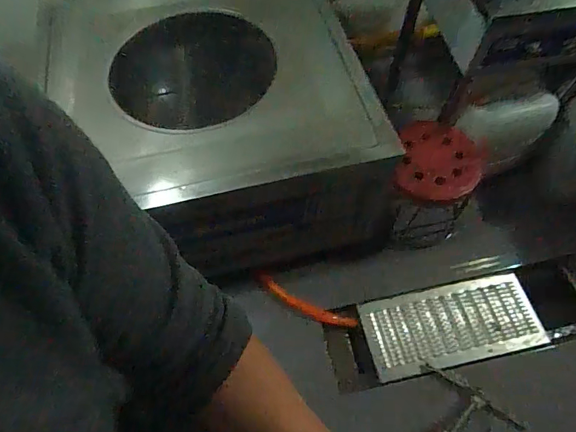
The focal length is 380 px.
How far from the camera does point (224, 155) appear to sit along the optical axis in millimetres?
966

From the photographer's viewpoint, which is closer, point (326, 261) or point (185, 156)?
point (185, 156)

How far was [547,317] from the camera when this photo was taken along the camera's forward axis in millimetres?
1402

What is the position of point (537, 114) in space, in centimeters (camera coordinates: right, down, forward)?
(83.5, -33.9, 131.3)

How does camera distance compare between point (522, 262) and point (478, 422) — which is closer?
point (478, 422)

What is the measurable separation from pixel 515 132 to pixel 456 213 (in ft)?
1.121

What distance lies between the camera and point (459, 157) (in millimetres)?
1285

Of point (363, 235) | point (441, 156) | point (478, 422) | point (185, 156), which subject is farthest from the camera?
point (363, 235)

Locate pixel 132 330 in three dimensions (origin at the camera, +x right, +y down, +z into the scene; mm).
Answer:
(-127, 94, 310)

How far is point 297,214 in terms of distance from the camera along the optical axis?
105.2 cm

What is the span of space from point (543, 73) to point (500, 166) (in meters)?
0.361

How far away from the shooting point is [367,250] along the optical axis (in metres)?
1.439

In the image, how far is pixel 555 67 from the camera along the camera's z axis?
1186 millimetres

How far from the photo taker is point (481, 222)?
1457 mm

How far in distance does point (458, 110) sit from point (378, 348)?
35.27 inches

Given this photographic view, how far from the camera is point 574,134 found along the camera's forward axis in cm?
131.3

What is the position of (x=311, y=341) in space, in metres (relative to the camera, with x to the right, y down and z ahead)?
(0.079, 0.431, 1.323)

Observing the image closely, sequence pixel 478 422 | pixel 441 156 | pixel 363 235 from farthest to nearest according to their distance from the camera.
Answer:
1. pixel 363 235
2. pixel 441 156
3. pixel 478 422

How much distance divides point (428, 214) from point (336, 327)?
53.6 cm

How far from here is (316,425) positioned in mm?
379

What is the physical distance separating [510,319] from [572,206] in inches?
18.71

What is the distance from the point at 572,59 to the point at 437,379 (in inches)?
41.47

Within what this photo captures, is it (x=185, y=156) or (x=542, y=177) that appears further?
(x=542, y=177)
